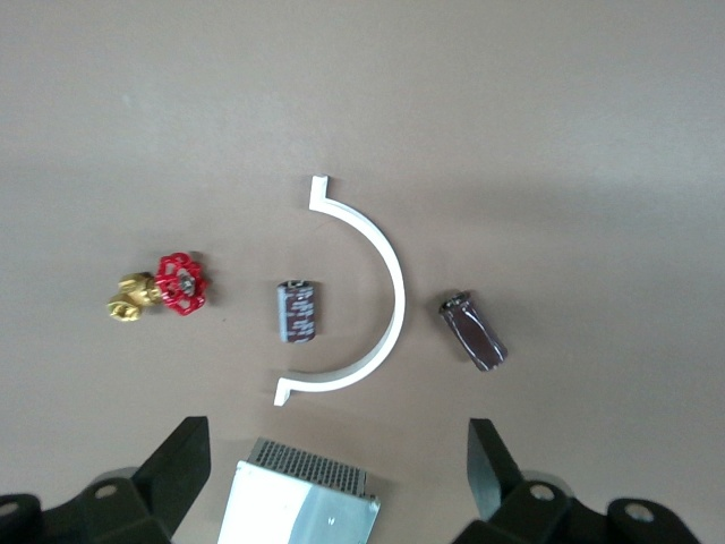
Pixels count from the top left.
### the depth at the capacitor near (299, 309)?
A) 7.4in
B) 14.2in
B)

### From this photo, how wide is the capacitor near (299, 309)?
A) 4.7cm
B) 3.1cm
B)

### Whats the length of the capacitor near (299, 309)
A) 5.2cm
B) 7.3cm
A)

